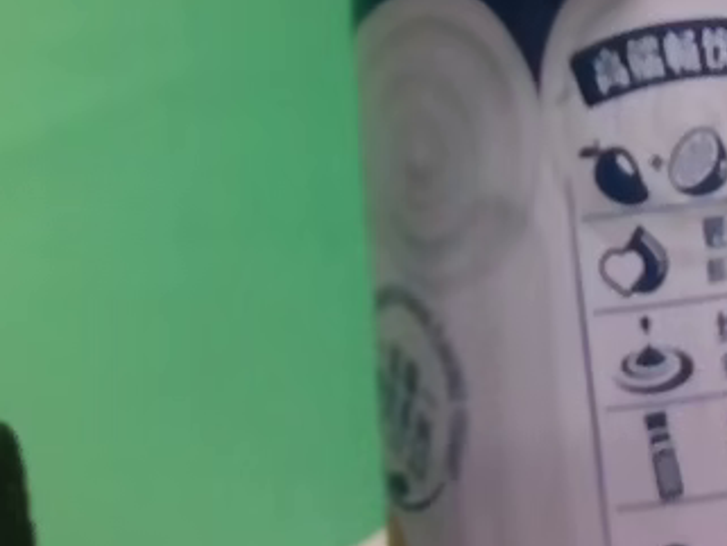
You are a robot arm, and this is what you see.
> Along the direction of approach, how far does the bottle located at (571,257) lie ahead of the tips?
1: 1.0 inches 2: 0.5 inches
2
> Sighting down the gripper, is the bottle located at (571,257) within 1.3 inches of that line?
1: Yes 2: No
1
